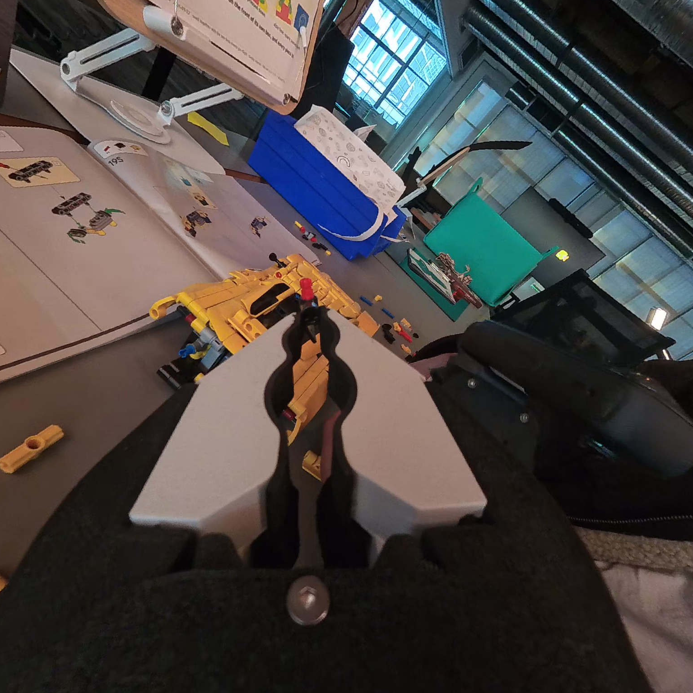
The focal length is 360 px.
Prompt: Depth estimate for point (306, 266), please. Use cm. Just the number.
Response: 31.9

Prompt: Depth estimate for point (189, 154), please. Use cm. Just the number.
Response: 48.8

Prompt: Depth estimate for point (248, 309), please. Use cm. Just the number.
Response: 23.5

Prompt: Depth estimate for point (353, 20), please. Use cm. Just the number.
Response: 373.3

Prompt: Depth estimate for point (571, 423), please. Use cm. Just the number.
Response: 14.9

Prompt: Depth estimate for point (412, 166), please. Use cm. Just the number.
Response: 325.9

